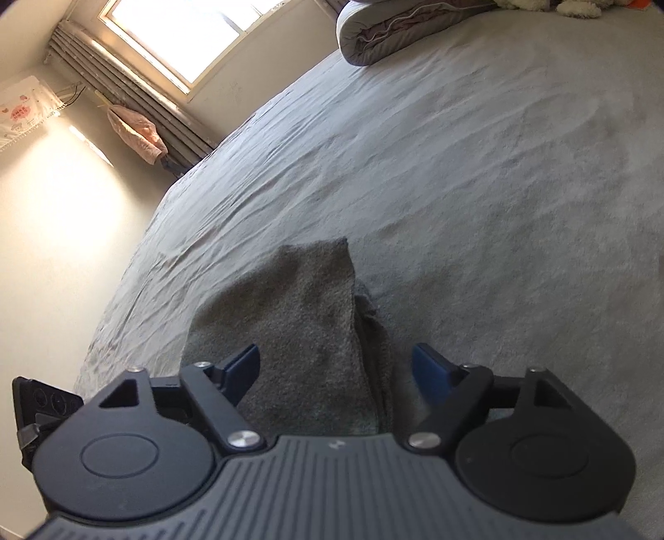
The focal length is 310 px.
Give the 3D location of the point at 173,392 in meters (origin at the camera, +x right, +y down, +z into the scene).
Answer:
(-0.047, 0.034, 0.077)

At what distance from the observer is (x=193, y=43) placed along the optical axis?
6.138 ft

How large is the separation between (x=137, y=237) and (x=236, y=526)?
8.337ft

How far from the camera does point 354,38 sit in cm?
52.5

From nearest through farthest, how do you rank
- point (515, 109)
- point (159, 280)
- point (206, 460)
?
point (206, 460)
point (515, 109)
point (159, 280)

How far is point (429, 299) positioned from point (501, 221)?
0.064 meters

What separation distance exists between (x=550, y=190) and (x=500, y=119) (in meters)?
0.105

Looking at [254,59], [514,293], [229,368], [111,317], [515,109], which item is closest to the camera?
[229,368]

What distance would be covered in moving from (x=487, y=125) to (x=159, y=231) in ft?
4.033

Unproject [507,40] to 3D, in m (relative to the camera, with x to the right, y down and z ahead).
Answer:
(0.224, -0.303, 0.263)

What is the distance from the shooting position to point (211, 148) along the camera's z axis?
2.394 meters

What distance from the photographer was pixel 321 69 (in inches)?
38.35

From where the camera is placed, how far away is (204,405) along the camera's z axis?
6.9 centimetres

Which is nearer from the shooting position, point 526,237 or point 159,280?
point 526,237

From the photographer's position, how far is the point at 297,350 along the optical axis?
14.3 cm

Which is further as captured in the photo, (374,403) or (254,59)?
(254,59)

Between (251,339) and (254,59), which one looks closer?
(251,339)

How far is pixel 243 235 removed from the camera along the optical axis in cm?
41.0

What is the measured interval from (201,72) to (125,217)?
1395 mm

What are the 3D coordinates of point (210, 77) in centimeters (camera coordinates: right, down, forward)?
(-104.1, -165.7, 203.8)

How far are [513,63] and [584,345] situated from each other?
1.026ft

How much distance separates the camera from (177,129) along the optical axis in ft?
7.257

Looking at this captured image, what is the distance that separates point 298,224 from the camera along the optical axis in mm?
325
